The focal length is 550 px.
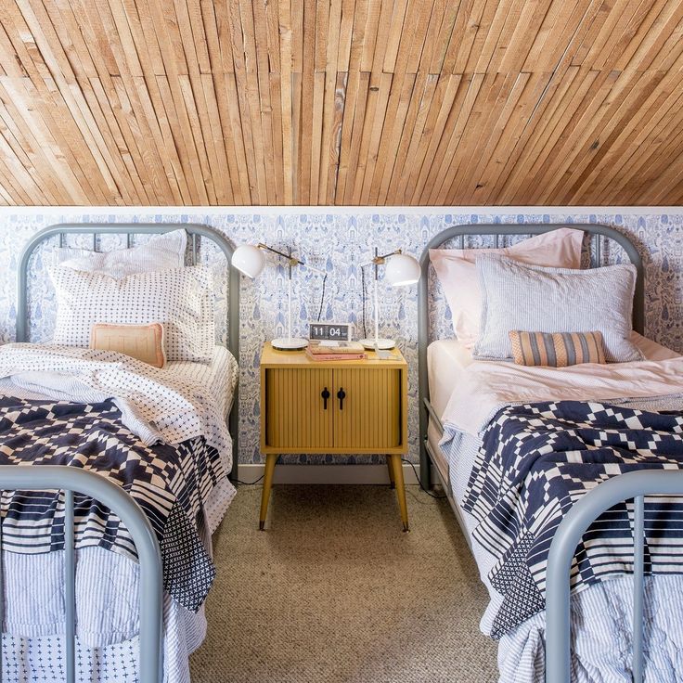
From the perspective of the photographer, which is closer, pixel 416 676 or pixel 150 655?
pixel 150 655

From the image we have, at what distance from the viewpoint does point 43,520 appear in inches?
41.7

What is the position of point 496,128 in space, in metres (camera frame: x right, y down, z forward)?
(0.62, -0.86, 2.22)

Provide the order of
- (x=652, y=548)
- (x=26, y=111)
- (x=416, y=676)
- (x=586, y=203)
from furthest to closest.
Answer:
(x=586, y=203)
(x=26, y=111)
(x=416, y=676)
(x=652, y=548)

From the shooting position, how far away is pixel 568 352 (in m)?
2.09

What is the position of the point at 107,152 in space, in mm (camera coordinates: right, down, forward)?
(-996, -803, 2346)

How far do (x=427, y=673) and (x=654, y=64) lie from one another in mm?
2072

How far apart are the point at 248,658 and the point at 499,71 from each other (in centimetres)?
204

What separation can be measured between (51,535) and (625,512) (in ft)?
3.53

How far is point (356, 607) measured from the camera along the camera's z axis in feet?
5.75

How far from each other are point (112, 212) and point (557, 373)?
2162 millimetres

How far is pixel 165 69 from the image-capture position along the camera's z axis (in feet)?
6.34

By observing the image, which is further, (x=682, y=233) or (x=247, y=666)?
(x=682, y=233)

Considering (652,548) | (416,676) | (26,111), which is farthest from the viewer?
(26,111)

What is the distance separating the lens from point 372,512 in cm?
242

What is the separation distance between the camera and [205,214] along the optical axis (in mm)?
2699

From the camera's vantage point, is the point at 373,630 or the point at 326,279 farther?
the point at 326,279

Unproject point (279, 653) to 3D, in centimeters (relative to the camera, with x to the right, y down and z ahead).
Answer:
(-17, 88, 155)

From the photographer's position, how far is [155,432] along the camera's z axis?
1370 mm

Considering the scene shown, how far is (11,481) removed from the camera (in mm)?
949

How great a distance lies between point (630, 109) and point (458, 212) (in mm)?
840

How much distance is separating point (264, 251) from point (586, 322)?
1.48m

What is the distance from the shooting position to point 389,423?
2285 millimetres
